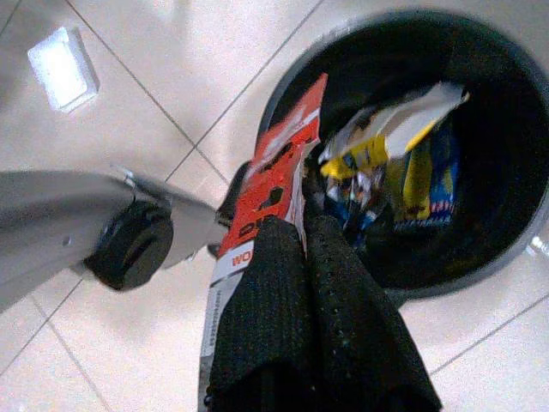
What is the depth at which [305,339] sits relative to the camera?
57mm

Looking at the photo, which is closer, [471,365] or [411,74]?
[411,74]

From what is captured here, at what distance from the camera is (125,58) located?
0.682 meters

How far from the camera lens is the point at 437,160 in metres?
0.434

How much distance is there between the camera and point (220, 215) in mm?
499

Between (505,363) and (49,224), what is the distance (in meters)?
0.623

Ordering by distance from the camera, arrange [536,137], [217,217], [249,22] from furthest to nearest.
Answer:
1. [249,22]
2. [217,217]
3. [536,137]

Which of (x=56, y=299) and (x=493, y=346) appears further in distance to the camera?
(x=56, y=299)

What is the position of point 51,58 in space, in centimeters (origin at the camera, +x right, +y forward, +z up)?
(-47.7, 71.2, 30.0)

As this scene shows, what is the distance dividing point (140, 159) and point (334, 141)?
410 millimetres

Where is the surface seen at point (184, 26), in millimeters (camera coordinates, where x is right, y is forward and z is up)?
(-175, 639, 330)

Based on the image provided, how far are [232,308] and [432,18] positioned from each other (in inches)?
12.25

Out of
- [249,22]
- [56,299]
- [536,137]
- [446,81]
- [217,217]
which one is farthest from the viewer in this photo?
[56,299]

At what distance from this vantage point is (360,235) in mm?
525

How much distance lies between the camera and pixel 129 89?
68.4 cm

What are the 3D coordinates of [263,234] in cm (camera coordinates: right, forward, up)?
(-0.3, 8.1, -0.8)

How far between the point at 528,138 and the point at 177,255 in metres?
0.356

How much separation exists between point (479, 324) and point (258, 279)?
1.913ft

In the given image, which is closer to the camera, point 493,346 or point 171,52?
point 493,346

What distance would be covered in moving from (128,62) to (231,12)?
0.235 metres

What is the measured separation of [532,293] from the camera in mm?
498

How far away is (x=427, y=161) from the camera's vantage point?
0.437 meters

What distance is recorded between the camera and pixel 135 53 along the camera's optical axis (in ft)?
2.210
